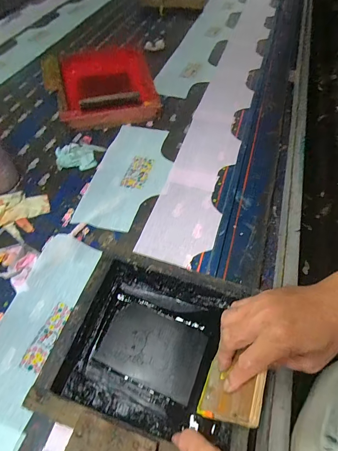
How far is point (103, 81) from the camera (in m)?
0.74
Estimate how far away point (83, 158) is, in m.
0.67
